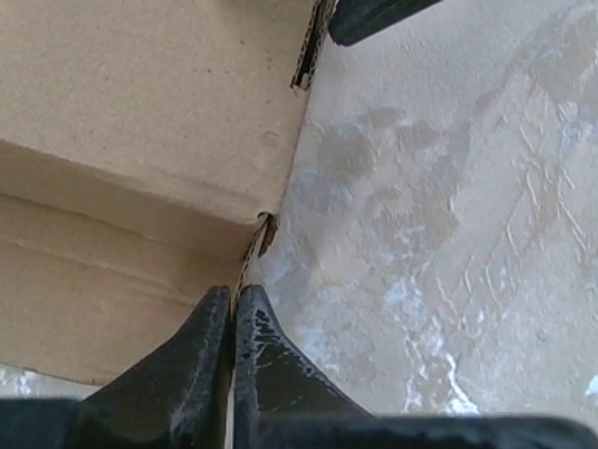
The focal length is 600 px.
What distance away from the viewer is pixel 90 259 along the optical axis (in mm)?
164

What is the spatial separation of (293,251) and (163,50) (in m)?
0.074

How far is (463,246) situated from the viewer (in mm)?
192

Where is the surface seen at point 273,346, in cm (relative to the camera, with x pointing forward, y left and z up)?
(10.8, 0.5, -2.2)

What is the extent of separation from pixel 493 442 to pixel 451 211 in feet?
0.547

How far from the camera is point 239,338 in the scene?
0.113 m

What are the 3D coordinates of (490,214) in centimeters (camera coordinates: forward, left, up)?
(19.7, -6.1, 0.3)

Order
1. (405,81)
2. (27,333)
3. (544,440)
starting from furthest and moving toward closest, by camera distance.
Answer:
(405,81) > (27,333) > (544,440)

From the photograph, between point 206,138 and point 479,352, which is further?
point 479,352

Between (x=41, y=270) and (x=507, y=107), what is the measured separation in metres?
0.158

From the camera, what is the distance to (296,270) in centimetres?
18.2

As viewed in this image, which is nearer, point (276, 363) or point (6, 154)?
point (276, 363)

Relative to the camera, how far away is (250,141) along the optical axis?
133 mm

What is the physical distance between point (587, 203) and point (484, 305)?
0.052m

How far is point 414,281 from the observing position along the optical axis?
18.7cm

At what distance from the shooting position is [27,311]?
0.160m

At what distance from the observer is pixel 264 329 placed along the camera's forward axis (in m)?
0.117

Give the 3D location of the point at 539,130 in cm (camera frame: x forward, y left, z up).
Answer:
(20.7, -8.2, 3.2)

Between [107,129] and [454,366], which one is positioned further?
[454,366]

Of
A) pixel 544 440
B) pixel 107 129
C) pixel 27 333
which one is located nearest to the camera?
pixel 544 440

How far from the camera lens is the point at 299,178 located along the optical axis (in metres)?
0.189

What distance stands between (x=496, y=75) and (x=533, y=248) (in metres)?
0.061
